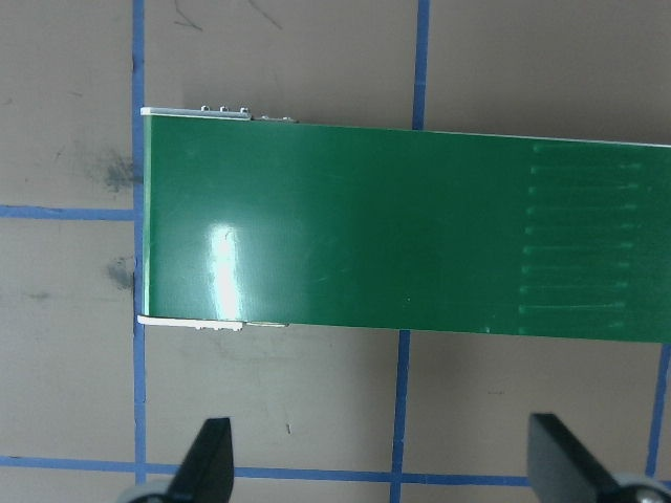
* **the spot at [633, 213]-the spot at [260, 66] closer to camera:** the spot at [633, 213]
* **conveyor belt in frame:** yes
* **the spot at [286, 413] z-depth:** 0.449 meters
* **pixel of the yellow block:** not in this picture
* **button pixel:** no button in this image
